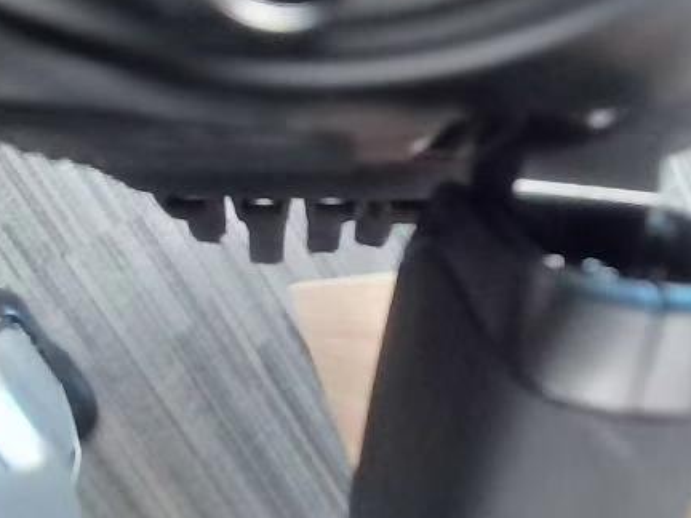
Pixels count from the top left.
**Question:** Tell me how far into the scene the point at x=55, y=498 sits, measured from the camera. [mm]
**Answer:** Estimated at 177 mm.

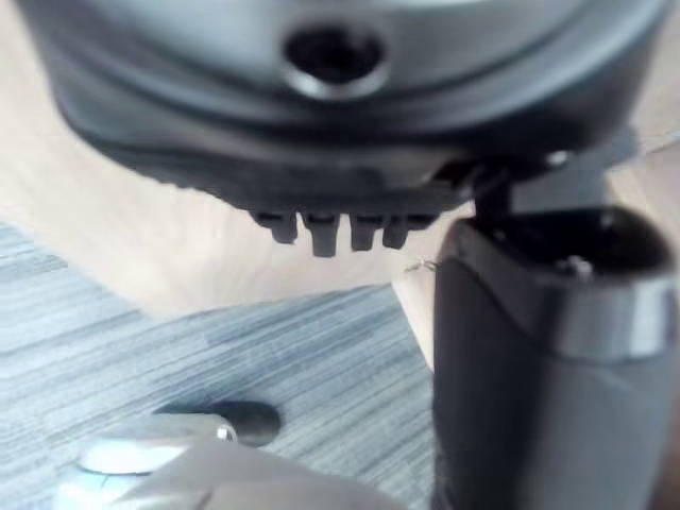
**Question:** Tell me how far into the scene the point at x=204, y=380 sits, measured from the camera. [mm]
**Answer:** Estimated at 496 mm.

